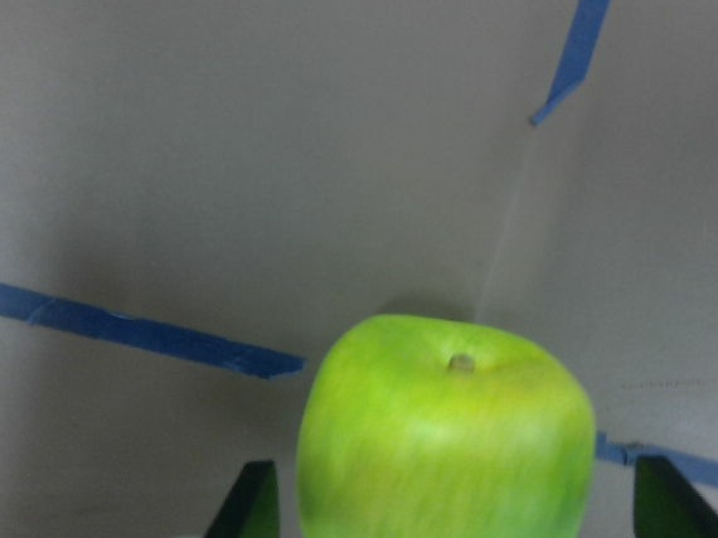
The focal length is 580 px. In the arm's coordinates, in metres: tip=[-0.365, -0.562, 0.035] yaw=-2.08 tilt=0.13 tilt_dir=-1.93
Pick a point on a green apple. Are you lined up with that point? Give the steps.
Green apple: at (449, 435)
Spot straight below the gripper: (451, 471)
Error right in the image ≈ -0.005 m
Error up in the image ≈ 0.019 m
Image right, in the arm's axes = (cos(yaw), sin(yaw)) = (cos(-2.08), sin(-2.08)) = (-0.487, -0.873)
Image up, in the arm's axes = (-sin(yaw), cos(yaw)) = (0.873, -0.487)
Move = error right × image right + error up × image up = -0.005 × (-0.487, -0.873) + 0.019 × (0.873, -0.487) = (0.019, -0.005) m
Target = tip + move = (-0.365, -0.562) + (0.019, -0.005) = (-0.346, -0.567) m
Distance to move = √(0.019² + (-0.005)²) = 0.01965 m
Lined up (within 0.02 m)? 0.01965 < 0.02, so yes
